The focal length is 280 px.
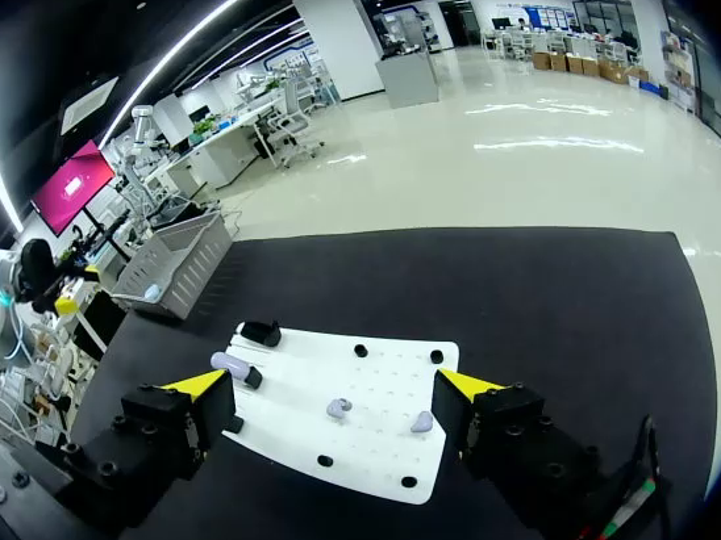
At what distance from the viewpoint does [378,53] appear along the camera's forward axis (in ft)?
12.59

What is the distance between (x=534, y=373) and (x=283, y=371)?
270 millimetres

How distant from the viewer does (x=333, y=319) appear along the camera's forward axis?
0.34m

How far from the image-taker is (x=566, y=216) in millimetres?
1242

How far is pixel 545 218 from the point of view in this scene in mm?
1292

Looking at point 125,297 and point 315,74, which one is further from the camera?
point 315,74

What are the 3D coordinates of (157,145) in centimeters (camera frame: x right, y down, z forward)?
(-212.1, -136.2, 215.0)

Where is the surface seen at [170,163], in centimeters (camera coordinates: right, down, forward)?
(-293.9, -171.4, 338.8)

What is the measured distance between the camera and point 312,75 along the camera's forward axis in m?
4.47

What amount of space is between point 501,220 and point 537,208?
257 mm

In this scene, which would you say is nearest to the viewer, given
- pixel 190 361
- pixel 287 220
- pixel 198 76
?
pixel 190 361

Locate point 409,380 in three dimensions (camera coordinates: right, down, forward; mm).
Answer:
(48, 106, 250)

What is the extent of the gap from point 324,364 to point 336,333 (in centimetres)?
4.4

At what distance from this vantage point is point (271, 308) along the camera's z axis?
1.269ft

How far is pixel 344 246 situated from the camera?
1.401 feet

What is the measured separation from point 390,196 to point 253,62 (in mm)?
5792

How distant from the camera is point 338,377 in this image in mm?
276

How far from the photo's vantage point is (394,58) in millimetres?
2921

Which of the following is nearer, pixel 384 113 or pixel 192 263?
pixel 192 263

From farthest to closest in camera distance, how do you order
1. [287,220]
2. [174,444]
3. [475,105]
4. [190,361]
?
[475,105] → [287,220] → [190,361] → [174,444]

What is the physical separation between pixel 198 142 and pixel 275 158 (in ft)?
4.51

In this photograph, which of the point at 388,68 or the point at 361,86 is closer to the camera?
the point at 388,68

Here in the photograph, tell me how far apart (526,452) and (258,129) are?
12.673ft
